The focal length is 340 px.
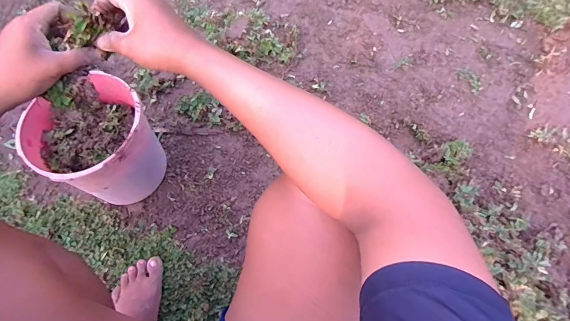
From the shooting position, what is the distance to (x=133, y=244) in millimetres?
777

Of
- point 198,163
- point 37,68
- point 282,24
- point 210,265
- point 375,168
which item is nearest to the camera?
point 375,168

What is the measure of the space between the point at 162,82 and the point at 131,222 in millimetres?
383

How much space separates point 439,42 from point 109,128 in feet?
3.127

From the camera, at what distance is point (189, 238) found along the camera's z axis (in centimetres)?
80.0

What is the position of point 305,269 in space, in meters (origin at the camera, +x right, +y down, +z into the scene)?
(0.020, 0.116, 0.372)

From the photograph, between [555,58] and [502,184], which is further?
[555,58]

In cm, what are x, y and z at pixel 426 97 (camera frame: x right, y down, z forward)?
(39.2, -17.7, 97.6)

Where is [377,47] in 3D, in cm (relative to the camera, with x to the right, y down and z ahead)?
(27.5, -34.0, 103.0)

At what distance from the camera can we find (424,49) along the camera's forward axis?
3.399ft

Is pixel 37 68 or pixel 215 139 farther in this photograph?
pixel 215 139

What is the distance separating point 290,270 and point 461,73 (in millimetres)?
885

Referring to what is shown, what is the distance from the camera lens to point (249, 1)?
1061 mm

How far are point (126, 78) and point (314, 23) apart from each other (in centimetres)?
59.3

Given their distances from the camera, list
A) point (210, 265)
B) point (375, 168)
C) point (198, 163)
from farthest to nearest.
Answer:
point (198, 163) → point (210, 265) → point (375, 168)

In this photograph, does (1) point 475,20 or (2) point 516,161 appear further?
(1) point 475,20

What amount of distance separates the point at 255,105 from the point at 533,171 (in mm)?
892

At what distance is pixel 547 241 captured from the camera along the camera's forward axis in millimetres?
835

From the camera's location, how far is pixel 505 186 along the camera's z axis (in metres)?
0.901

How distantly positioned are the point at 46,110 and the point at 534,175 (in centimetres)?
116.0

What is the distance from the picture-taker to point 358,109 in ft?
3.109

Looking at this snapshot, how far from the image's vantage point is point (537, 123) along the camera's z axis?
3.198ft

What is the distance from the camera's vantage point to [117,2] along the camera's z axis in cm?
34.7
